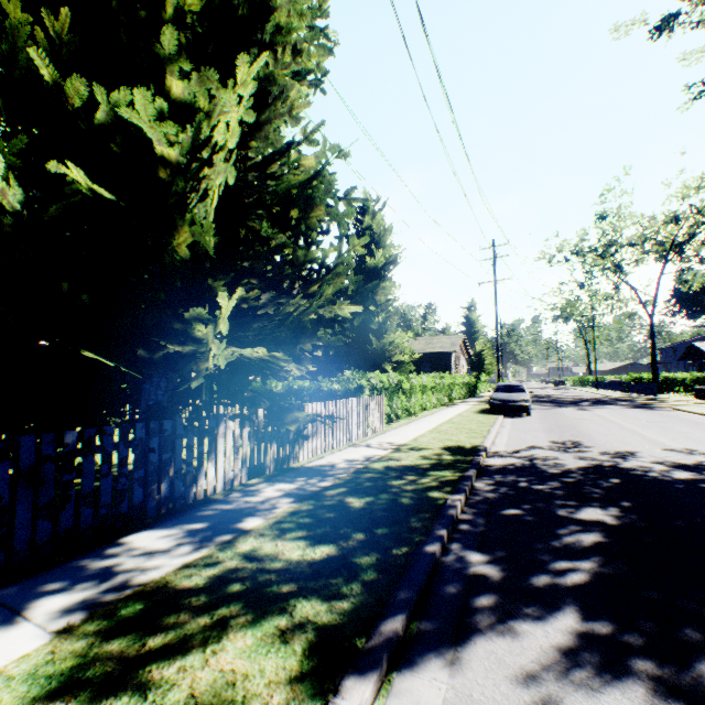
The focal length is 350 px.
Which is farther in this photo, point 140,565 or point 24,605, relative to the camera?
point 140,565

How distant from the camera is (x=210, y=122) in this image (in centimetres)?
474

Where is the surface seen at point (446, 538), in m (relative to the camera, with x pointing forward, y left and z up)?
(4.03, -1.08, -2.12)

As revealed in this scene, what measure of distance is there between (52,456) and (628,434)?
14.5m

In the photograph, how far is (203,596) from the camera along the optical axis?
9.30 ft

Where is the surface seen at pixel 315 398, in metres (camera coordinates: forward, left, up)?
(11.25, 1.18, -1.46)

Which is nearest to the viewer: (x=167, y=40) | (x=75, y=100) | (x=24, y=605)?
(x=24, y=605)

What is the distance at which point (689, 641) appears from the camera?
97.0 inches

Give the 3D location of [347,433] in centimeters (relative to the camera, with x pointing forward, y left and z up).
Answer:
(981, 14, -225)

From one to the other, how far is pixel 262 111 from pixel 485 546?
23.0 feet

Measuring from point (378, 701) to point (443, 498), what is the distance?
332 centimetres

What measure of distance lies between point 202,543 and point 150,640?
144 centimetres

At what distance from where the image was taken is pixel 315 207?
4457 millimetres

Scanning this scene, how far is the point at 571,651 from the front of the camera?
2.39 meters

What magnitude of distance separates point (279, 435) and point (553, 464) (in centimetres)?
587

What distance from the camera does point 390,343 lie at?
32.0 metres

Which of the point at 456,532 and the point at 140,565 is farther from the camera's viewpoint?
the point at 456,532

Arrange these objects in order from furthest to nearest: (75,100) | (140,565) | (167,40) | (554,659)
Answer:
(167,40), (75,100), (140,565), (554,659)

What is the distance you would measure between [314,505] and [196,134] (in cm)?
447

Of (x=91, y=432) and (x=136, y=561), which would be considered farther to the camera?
(x=91, y=432)

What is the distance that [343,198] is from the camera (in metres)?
6.38

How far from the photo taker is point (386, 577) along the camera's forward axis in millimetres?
3090

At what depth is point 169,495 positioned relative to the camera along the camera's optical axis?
15.8ft
